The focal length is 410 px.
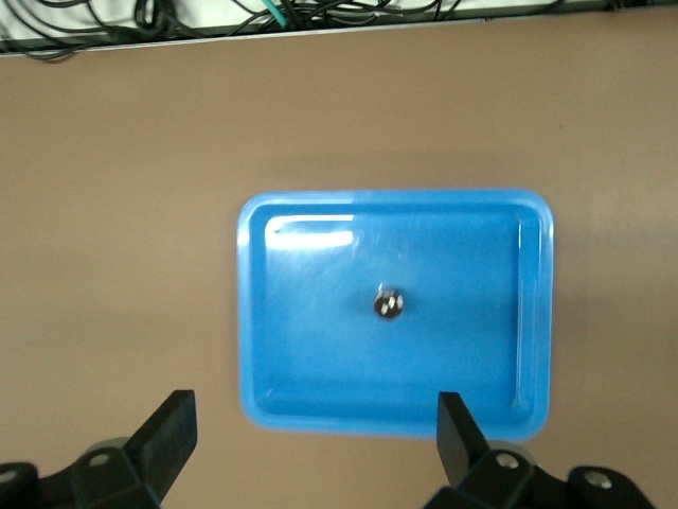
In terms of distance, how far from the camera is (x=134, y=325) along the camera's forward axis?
496 mm

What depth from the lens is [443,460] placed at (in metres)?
0.14

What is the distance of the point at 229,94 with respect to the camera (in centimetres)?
47.4

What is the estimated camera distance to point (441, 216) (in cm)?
45.5

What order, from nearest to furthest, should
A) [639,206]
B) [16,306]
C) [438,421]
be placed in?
[438,421], [639,206], [16,306]

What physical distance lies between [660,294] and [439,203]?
10.21 inches

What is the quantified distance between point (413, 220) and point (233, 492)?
0.39 metres

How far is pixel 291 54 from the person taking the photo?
46.6 cm

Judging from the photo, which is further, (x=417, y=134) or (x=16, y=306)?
(x=16, y=306)

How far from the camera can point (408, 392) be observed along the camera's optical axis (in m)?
0.47

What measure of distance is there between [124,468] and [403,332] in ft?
1.27

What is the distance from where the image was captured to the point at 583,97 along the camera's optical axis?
437 mm

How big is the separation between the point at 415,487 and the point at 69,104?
2.015ft

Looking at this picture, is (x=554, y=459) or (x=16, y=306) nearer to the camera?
(x=554, y=459)

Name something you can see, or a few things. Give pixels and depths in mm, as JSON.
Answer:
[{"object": "tray", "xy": [286, 362], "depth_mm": 481}]

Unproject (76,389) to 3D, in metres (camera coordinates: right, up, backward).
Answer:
(-0.331, -0.163, -0.507)

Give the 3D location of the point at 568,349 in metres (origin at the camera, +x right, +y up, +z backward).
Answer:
(0.249, -0.099, -0.449)

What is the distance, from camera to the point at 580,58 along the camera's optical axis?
43.6cm
